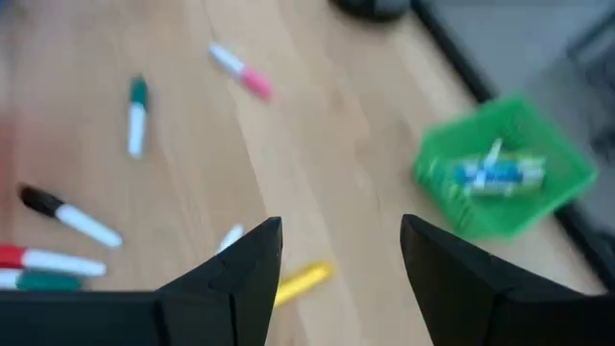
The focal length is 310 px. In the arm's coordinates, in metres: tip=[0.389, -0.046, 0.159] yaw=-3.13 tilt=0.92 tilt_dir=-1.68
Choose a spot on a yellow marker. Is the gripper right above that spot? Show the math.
Yellow marker: at (298, 284)
Going straight down, the gripper lands at: (290, 302)
Error right in the picture ≈ 0.004 m
Error up in the picture ≈ 0.013 m
Picture right, in the arm's axes = (cos(yaw), sin(yaw)) = (cos(-3.13), sin(-3.13)) = (-1.000, -0.012)
Picture up, in the arm's axes = (-sin(yaw), cos(yaw)) = (0.012, -1.000)
Move = error right × picture right + error up × picture up = 0.004 × (-1.000, -0.012) + 0.013 × (0.012, -1.000) = (-0.004, -0.013) m
Goal = tip + move = (0.389, -0.046) + (-0.004, -0.013) = (0.385, -0.059) m
Length of the move = √((-0.004)² + (-0.013)²) = 0.014 m
Lined up (within 0.02 m)? 0.014 < 0.02, so yes
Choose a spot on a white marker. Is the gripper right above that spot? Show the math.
White marker: at (39, 201)
Going straight down, the gripper lands at: (290, 302)
Error right in the picture ≈ -0.196 m
Error up in the picture ≈ 0.063 m
Picture right, in the arm's axes = (cos(yaw), sin(yaw)) = (cos(-3.13), sin(-3.13)) = (-1.000, -0.012)
Picture up, in the arm's axes = (-sin(yaw), cos(yaw)) = (0.012, -1.000)
Move = error right × picture right + error up × picture up = -0.196 × (-1.000, -0.012) + 0.063 × (0.012, -1.000) = (0.197, -0.061) m
Goal = tip + move = (0.389, -0.046) + (0.197, -0.061) = (0.586, -0.107) m
Length of the move = √(0.197² + (-0.061)²) = 0.206 m
Lined up (within 0.02 m)? 0.206 ≥ 0.02, so no
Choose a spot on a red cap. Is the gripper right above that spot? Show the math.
Red cap: at (12, 253)
Going straight down, the gripper lands at: (290, 302)
Error right in the picture ≈ -0.199 m
Error up in the picture ≈ 0.024 m
Picture right, in the arm's axes = (cos(yaw), sin(yaw)) = (cos(-3.13), sin(-3.13)) = (-1.000, -0.012)
Picture up, in the arm's axes = (-sin(yaw), cos(yaw)) = (0.012, -1.000)
Move = error right × picture right + error up × picture up = -0.199 × (-1.000, -0.012) + 0.024 × (0.012, -1.000) = (0.199, -0.022) m
Goal = tip + move = (0.389, -0.046) + (0.199, -0.022) = (0.588, -0.068) m
Length of the move = √(0.199² + (-0.022)²) = 0.200 m
Lined up (within 0.02 m)? 0.200 ≥ 0.02, so no
